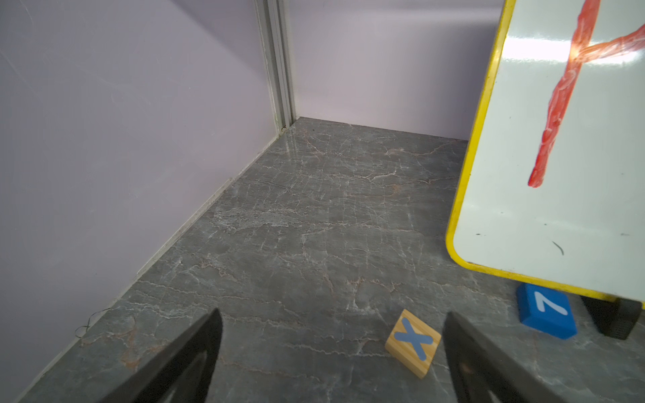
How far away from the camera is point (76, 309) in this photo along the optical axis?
0.22 metres

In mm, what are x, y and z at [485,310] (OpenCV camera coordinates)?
(136, 89, 190)

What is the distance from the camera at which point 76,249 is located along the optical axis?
215mm

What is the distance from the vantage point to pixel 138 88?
0.24 metres

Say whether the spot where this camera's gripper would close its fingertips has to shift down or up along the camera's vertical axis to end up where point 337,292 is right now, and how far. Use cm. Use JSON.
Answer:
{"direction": "down", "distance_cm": 3.0}

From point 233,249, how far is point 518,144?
26.8cm

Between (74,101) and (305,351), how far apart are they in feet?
0.92

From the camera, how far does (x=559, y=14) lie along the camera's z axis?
0.467ft

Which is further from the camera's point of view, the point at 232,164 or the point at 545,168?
the point at 232,164

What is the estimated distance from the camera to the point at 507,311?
18.9cm

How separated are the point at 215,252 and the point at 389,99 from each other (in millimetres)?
358

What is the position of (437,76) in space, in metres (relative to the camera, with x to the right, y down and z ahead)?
(0.180, -0.181, 0.358)

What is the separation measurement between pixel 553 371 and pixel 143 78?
1.432 feet

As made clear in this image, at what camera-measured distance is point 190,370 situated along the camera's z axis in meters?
0.08

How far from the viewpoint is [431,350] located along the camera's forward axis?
16.1 cm

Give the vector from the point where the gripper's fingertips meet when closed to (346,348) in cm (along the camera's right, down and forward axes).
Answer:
(1.7, 5.9, 8.0)

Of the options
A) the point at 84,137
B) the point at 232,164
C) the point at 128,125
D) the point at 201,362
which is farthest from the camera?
the point at 232,164

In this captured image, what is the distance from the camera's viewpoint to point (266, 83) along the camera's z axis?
1.384 ft

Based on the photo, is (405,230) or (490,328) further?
(405,230)

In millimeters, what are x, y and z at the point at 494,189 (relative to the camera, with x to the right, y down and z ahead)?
(132, -6, 175)

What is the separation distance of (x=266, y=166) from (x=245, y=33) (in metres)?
0.20

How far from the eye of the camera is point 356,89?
414mm

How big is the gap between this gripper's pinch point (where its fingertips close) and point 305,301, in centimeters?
11.4

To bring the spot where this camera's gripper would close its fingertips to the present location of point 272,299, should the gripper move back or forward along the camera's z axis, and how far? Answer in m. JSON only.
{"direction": "forward", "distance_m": 0.110}

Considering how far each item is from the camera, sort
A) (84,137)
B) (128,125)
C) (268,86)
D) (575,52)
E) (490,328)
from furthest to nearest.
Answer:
1. (268,86)
2. (128,125)
3. (84,137)
4. (490,328)
5. (575,52)

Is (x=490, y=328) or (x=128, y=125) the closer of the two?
(x=490, y=328)

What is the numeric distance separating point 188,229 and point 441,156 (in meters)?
0.37
